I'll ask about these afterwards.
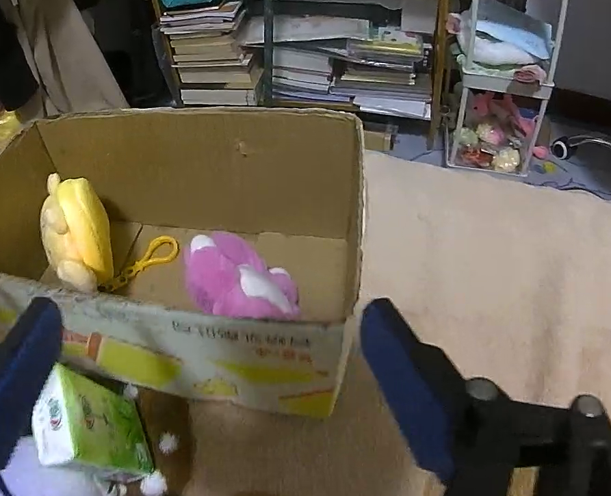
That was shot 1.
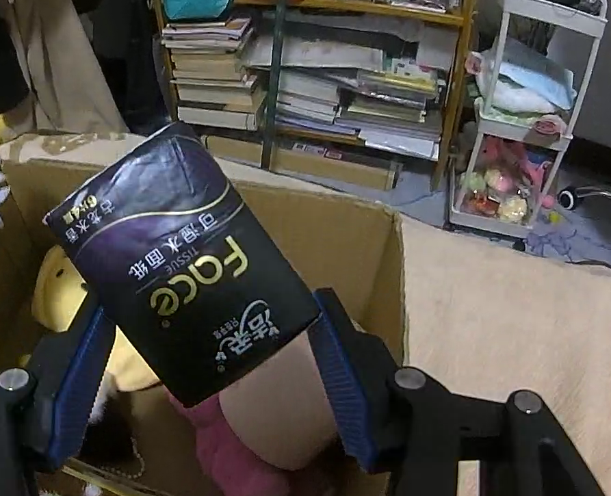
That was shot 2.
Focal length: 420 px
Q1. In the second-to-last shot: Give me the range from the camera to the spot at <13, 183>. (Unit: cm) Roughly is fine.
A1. 25

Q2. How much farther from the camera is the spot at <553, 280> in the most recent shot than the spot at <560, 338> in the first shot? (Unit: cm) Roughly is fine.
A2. 5

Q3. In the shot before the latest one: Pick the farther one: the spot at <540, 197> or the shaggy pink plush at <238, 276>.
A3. spot at <540, 197>

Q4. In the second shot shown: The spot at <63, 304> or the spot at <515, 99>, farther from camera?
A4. spot at <515, 99>

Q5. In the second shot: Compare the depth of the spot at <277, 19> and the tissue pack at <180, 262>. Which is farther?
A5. spot at <277, 19>

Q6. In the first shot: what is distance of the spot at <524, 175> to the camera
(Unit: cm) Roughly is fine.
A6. 87

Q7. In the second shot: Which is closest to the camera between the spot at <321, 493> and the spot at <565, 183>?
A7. spot at <321, 493>

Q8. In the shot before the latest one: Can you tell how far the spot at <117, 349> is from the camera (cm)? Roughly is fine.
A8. 20

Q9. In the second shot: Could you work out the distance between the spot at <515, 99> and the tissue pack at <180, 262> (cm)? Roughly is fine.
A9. 74

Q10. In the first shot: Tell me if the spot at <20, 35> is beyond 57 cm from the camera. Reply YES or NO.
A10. YES.

